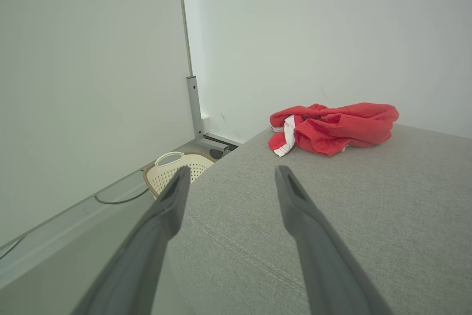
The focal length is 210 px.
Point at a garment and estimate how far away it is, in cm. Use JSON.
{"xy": [334, 127], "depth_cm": 33.3}
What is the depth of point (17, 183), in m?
0.561
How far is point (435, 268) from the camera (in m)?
0.200
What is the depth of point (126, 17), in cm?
65.7
